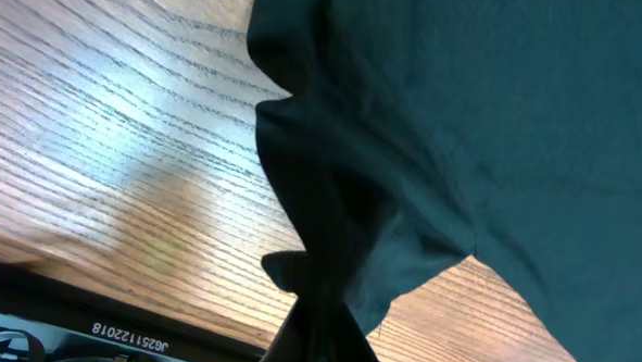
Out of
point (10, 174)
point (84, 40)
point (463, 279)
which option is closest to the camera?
point (84, 40)

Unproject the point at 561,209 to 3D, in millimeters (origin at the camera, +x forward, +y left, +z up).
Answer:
(212, -146, -17)

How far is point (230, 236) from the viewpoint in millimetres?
200

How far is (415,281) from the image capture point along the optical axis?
0.24 metres

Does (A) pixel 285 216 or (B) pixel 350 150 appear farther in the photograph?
(A) pixel 285 216

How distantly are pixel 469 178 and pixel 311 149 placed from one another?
0.09 meters

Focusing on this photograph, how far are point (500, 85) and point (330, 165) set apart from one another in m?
0.09

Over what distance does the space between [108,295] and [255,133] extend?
0.15 meters

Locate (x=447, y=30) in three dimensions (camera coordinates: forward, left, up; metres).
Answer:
(0.143, -0.051, 0.061)

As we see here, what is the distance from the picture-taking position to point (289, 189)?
0.18 metres

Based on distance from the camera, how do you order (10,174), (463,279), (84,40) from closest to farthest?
(84,40) < (10,174) < (463,279)

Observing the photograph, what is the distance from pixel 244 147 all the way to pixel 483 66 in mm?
113

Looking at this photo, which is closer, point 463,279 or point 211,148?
point 211,148

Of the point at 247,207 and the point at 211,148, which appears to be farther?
the point at 247,207

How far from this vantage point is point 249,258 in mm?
212

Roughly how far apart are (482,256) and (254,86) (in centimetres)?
18.2

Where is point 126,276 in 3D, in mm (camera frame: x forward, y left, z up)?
(211, 117, -58)

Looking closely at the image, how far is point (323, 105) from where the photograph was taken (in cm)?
15.8

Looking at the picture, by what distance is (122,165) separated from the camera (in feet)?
0.55

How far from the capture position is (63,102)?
146mm

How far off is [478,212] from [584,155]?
0.06 metres

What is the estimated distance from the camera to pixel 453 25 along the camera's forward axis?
14.2 centimetres

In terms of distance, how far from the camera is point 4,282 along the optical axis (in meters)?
0.18
